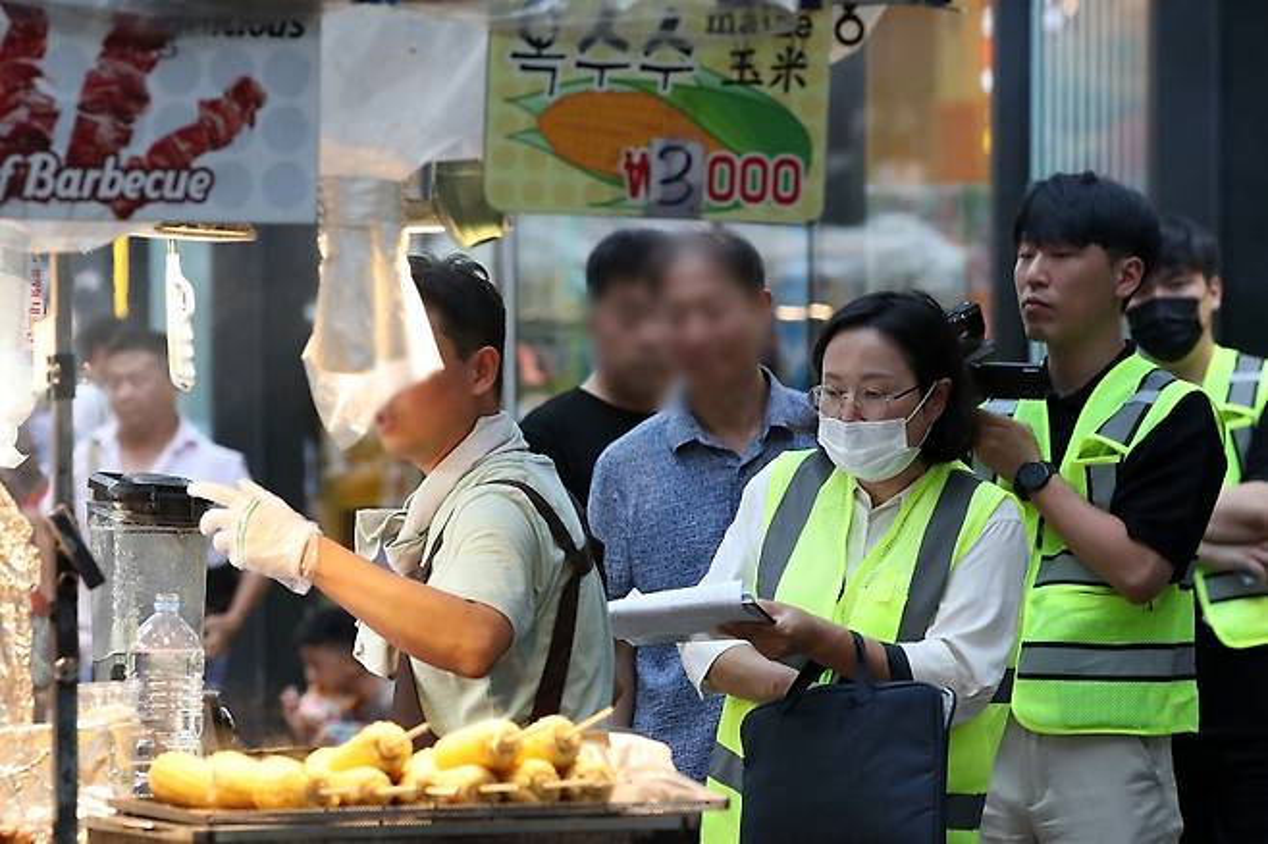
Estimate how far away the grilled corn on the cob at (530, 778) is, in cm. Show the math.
Edges: (507, 781), (560, 781)
Physical size: about 8.4 cm
Size in pixels = 560 - 507 = 53 px
Focal length: about 4910 px
Distance = focal length * physical size / size in pixels = 4910 * 8.4 / 53 = 778.2 cm
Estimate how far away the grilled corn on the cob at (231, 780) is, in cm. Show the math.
Edges: (233, 750), (233, 809)
Physical size: about 9.3 cm
Size in pixels = 809 - 750 = 59 px
Distance = focal length * physical size / size in pixels = 4910 * 9.3 / 59 = 773.9 cm
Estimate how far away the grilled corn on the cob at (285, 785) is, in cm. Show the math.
Edges: (253, 785), (310, 785)
Physical size: about 9.0 cm
Size in pixels = 310 - 253 = 57 px
Distance = focal length * physical size / size in pixels = 4910 * 9.0 / 57 = 775.3 cm
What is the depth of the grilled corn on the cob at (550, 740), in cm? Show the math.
Edges: (521, 733), (580, 747)
Physical size: about 9.8 cm
Size in pixels = sqrt((580 - 521)^2 + (747 - 733)^2) = 61 px
Distance = focal length * physical size / size in pixels = 4910 * 9.8 / 61 = 788.8 cm
